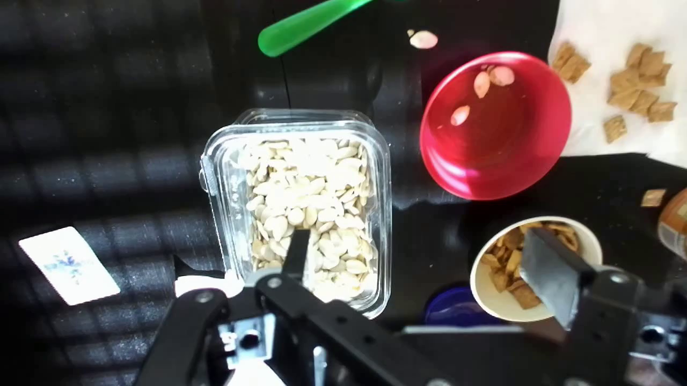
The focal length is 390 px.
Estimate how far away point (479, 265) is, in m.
0.383
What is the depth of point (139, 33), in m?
0.321
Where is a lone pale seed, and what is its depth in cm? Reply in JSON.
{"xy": [424, 39], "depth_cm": 32.4}
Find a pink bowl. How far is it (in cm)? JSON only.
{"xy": [516, 139], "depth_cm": 35.9}
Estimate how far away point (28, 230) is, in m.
0.406
